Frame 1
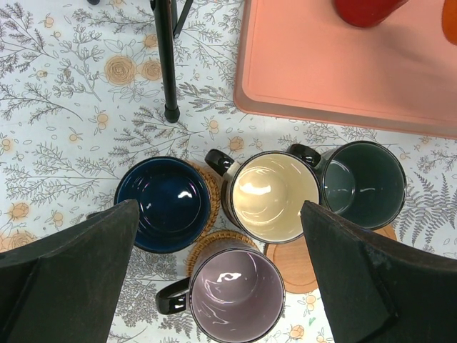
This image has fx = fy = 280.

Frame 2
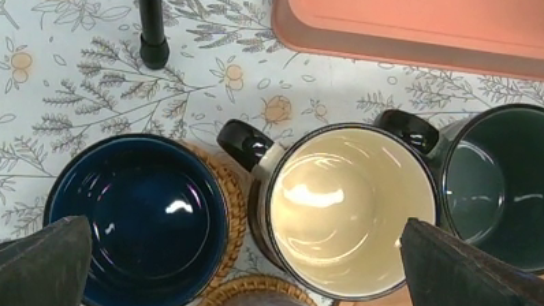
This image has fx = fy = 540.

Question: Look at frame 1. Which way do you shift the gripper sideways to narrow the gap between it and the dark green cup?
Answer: right

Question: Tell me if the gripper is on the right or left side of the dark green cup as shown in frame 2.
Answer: left

